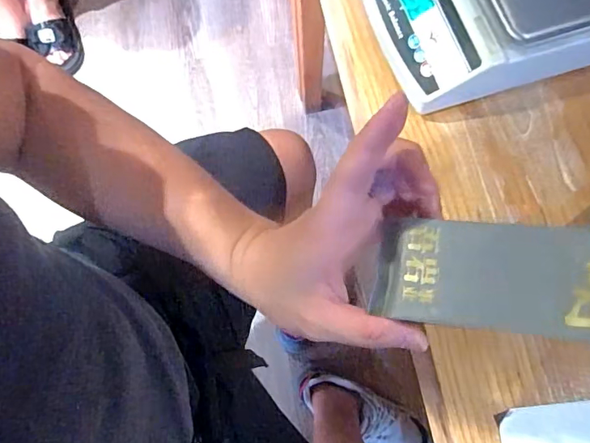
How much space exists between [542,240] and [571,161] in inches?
10.57

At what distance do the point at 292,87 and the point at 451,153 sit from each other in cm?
90.8

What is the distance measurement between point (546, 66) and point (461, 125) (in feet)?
0.296

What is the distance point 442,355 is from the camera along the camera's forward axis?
414 millimetres

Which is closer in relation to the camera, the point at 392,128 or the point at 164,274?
the point at 392,128

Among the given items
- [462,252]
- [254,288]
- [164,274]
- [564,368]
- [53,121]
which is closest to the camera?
[462,252]

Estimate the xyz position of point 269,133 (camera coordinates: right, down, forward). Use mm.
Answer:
(-35, -122, 682)

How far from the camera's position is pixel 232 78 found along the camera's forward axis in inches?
53.20

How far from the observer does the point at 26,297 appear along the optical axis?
264 millimetres

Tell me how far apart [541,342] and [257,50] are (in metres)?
1.158

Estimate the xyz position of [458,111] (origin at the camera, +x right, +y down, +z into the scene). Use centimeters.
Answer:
(16.3, -10.9, 47.9)

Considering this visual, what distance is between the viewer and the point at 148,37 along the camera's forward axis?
1.403m

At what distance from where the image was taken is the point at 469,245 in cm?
24.6

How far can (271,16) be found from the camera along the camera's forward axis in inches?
54.30

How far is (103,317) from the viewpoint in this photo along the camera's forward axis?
0.342 m

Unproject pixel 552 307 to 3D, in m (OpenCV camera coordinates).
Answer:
(0.124, 0.041, 0.226)

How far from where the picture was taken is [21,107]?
1.155ft

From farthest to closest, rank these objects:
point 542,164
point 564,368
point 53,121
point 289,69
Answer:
point 289,69
point 542,164
point 564,368
point 53,121

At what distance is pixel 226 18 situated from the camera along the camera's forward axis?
141.0cm

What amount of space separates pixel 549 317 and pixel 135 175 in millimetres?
278

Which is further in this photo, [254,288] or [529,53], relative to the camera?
[529,53]

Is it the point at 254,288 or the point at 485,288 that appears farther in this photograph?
the point at 254,288

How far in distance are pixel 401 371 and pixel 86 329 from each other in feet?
2.853
